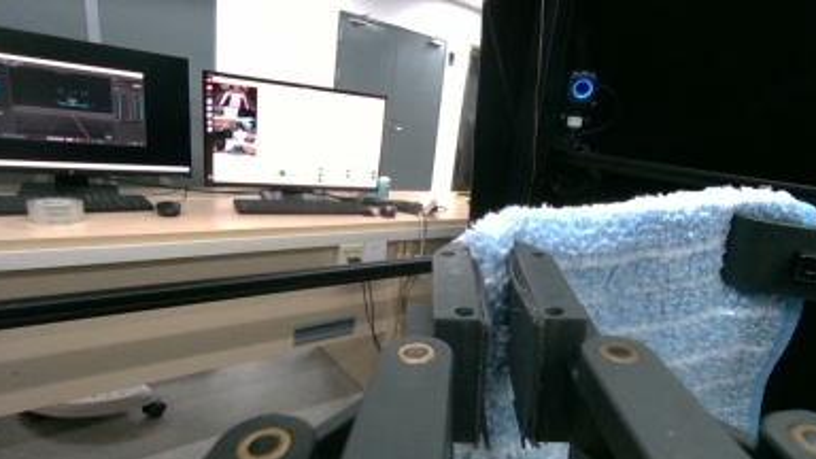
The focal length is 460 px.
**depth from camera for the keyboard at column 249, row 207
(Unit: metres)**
1.420 metres

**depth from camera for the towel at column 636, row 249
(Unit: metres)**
0.149 metres

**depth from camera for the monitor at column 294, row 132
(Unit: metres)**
1.581 metres

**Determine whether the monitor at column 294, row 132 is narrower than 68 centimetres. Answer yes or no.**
yes

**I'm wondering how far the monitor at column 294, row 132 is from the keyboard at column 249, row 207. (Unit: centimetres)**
32.8 centimetres

